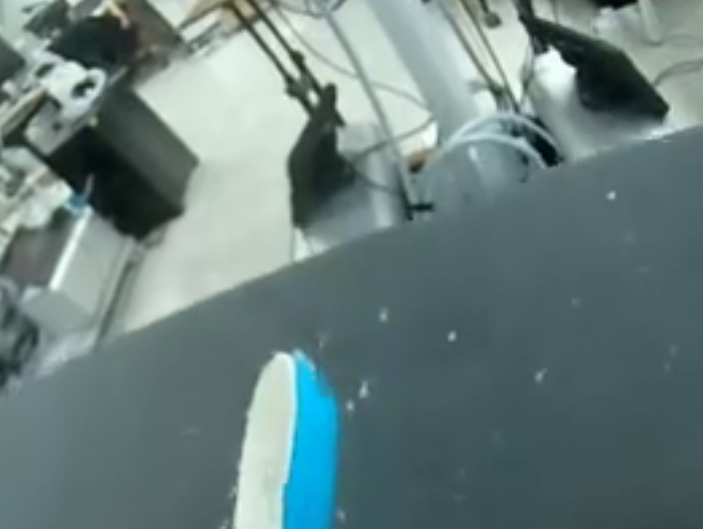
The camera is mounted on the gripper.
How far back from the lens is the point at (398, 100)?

around 187.8 centimeters

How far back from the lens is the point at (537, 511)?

around 17.1 centimeters

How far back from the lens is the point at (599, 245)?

around 23.3 centimeters

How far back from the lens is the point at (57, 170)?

around 202.1 centimeters

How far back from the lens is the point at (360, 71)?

around 83.5 centimeters

